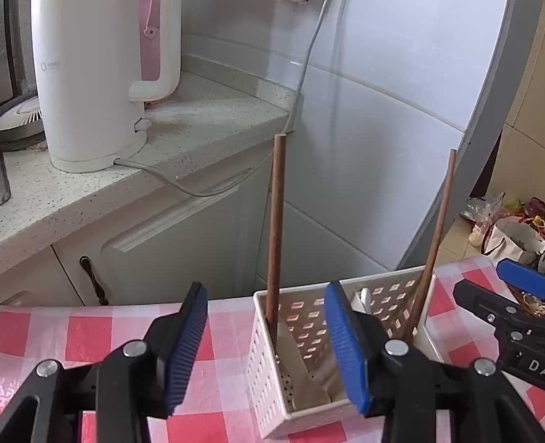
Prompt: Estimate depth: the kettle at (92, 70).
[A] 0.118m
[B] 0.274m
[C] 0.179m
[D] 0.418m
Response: [B] 0.274m

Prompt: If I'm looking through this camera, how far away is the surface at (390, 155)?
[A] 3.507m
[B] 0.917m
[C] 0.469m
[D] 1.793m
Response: [C] 0.469m

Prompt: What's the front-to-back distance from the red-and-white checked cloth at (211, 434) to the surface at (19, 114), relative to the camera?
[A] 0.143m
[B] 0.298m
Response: [A] 0.143m

